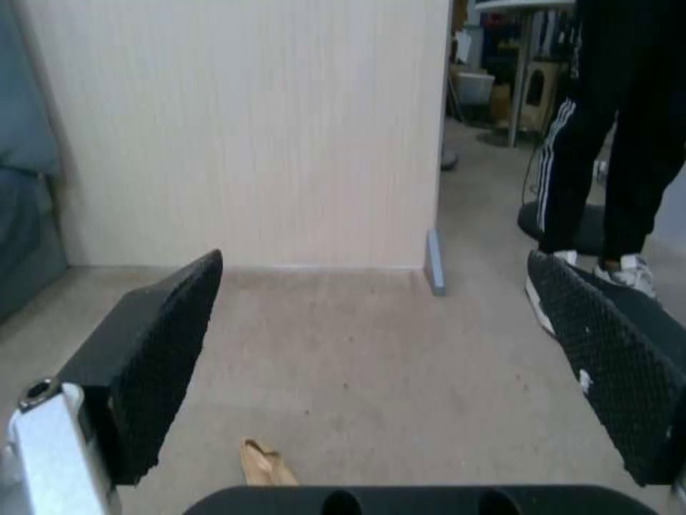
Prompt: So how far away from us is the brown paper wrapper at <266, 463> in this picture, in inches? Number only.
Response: 23.9

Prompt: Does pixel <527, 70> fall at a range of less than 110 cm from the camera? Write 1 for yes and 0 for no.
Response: 0

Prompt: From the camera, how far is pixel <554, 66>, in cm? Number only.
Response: 281.0

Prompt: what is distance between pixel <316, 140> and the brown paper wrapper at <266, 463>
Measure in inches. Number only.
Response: 28.6

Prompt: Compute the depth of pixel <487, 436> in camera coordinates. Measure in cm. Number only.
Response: 69.9

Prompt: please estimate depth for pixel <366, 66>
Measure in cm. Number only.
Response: 101.1

